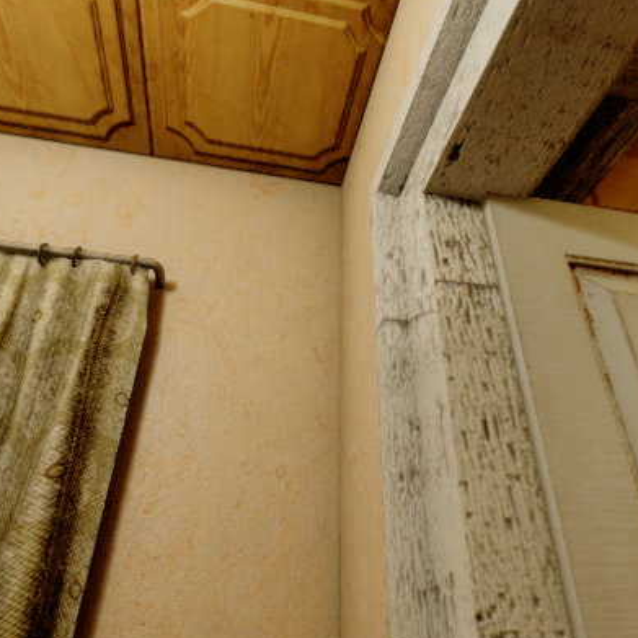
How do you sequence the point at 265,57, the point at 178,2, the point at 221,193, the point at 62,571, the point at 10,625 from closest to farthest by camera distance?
the point at 10,625
the point at 62,571
the point at 178,2
the point at 265,57
the point at 221,193

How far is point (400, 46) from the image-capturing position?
1.39 m

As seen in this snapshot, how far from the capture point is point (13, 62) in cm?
170

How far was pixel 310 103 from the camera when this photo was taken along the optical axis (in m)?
1.79

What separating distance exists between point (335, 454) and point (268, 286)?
0.61m

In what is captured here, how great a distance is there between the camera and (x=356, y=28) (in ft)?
5.05

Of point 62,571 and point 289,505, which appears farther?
point 289,505

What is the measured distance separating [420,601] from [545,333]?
0.46 meters

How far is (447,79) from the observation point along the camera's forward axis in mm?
936

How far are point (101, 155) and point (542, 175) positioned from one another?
1.67 meters

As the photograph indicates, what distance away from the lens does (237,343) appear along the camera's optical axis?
5.67ft

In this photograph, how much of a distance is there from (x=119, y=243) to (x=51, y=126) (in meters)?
0.57

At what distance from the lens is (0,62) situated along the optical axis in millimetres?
1699

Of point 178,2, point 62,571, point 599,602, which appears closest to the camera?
point 599,602

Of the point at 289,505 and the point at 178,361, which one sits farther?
the point at 178,361

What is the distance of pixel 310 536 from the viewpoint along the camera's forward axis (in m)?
1.50

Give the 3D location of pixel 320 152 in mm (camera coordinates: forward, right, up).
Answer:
(1995, 9, 664)

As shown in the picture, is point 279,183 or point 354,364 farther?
point 279,183

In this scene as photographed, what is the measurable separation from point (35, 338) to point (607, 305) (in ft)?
4.70

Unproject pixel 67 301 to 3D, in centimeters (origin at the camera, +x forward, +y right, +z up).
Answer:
(156, -73, 6)

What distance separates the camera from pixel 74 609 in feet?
4.15

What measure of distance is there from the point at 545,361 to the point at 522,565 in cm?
30

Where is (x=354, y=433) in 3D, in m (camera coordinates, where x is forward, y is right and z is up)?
(1.46, 0.10, -0.30)
